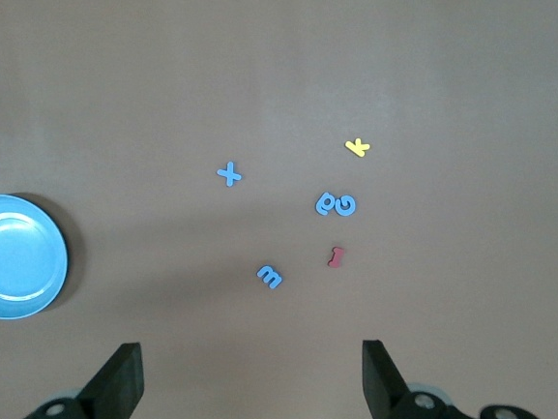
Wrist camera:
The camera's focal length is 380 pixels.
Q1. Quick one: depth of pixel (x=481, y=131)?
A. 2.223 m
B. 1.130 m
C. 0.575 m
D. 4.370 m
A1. C

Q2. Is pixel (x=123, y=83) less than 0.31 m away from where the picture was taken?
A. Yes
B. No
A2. B

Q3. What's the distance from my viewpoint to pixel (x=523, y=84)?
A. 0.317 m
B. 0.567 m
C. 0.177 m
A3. B

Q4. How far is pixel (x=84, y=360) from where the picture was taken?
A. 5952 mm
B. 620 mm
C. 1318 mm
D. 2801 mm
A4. B

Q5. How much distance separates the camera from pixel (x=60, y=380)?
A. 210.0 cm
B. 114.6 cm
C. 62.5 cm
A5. C

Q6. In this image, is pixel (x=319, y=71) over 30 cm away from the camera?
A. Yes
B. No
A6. A

